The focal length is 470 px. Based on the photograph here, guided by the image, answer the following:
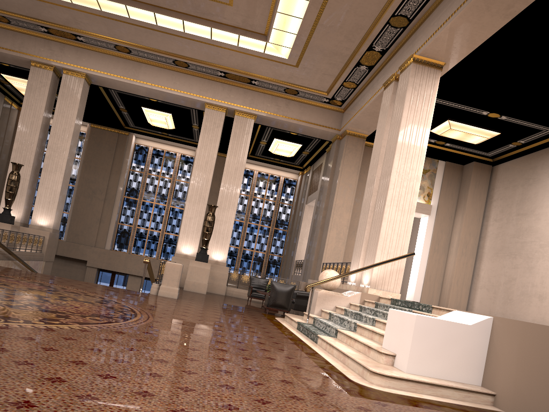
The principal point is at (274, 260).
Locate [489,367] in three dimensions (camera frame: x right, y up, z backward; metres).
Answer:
(2.43, -1.21, -5.34)

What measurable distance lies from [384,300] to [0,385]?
27.1 ft

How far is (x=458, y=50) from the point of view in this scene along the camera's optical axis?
9950mm

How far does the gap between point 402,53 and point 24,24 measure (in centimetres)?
1181

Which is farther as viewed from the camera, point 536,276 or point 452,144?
point 452,144

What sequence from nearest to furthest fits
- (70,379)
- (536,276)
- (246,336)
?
(70,379), (246,336), (536,276)

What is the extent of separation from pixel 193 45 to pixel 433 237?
34.4ft

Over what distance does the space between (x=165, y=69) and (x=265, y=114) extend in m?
3.67

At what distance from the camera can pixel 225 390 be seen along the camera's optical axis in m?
3.59

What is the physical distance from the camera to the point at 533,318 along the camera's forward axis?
1339cm

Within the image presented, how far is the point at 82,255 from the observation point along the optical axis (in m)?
21.8

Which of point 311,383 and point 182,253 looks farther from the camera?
point 182,253

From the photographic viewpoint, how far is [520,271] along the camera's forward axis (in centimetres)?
1437

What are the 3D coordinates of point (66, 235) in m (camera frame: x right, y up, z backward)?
(-9.72, 1.14, -22.05)

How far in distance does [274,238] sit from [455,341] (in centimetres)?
1881

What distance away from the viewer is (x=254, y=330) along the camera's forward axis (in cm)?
781

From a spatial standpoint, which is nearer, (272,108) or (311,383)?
(311,383)

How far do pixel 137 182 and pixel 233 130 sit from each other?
8.56 m

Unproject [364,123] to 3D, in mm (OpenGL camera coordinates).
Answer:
(2891, 4412, -15205)

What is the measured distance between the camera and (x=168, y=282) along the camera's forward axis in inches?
427

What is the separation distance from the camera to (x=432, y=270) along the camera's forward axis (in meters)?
17.3

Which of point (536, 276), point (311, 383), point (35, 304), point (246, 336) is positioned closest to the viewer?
point (311, 383)

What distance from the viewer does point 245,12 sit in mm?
12120
